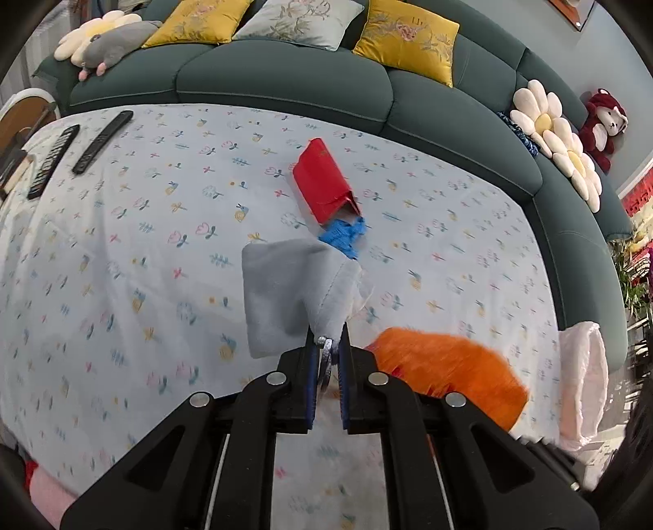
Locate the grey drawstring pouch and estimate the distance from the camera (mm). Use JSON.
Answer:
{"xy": [286, 294], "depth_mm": 131}

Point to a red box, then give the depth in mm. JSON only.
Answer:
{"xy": [325, 188], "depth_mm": 249}

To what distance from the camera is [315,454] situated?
0.158 meters

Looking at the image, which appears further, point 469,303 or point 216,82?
point 216,82

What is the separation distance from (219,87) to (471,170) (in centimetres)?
86.4

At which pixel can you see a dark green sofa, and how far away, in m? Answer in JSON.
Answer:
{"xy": [286, 82], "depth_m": 0.578}

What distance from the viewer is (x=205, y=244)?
219 mm

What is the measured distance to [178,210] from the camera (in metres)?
0.228

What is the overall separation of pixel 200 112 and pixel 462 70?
3.887ft

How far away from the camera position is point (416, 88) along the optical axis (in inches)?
26.57

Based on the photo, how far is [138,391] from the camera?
144 mm

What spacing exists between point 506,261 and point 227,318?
371mm

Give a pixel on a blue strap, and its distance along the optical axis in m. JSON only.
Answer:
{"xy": [343, 239], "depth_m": 0.236}

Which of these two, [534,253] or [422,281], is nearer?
[422,281]

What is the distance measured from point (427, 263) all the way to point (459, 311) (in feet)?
0.218

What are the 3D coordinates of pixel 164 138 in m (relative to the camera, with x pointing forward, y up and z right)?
(0.272, 0.182, -0.234)

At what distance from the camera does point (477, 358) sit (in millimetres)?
131

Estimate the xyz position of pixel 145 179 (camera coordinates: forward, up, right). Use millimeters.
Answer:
(235, 105, -222)

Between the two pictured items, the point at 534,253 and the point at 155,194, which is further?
the point at 534,253

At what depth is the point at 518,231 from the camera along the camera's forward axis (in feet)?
1.164

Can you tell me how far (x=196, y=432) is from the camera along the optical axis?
5.0 cm

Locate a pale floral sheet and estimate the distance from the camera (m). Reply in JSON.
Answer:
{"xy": [122, 265], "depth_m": 0.187}
